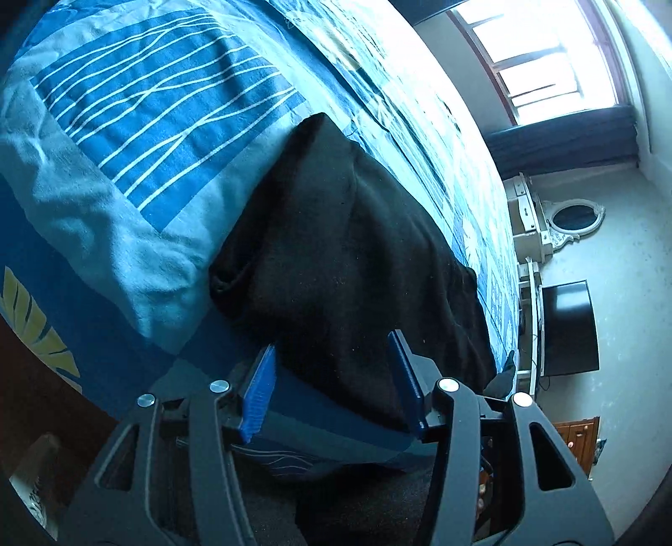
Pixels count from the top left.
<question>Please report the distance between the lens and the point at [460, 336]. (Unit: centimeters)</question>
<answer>It's about 24.2 cm away.</answer>
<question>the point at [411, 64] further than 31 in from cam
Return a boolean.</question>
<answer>False</answer>
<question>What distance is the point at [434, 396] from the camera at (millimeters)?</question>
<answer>Its depth is about 73 mm.</answer>
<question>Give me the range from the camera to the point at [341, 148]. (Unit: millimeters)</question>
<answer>Maybe 153 mm.</answer>
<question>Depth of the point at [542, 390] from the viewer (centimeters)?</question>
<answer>Depth: 136.0 cm.</answer>
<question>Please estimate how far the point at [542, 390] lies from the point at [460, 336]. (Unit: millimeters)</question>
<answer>Just about 2026 mm.</answer>
